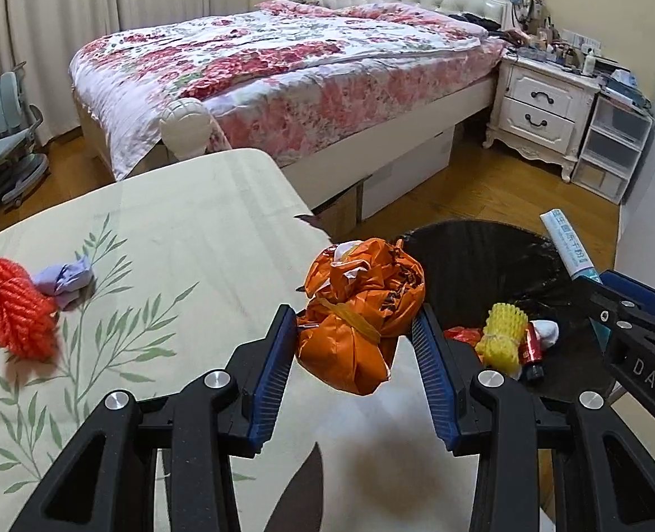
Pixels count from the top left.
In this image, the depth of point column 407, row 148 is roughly 45.9 in.
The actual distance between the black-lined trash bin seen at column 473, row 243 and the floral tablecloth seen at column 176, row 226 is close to 12.7 in.
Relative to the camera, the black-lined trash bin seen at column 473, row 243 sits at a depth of 15.2 in.
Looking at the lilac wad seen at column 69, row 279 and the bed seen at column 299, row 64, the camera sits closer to the lilac wad.
